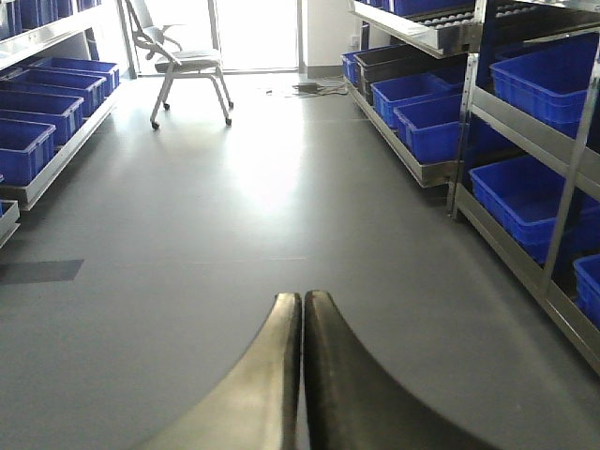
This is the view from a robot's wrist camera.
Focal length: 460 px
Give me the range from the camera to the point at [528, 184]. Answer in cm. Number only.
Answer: 183.6
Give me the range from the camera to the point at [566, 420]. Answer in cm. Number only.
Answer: 114.4
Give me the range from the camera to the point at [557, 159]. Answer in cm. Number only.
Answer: 125.0
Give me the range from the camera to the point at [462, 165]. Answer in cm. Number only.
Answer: 191.4
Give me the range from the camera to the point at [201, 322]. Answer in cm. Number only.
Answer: 151.9
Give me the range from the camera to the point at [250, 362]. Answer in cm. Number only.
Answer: 6.9
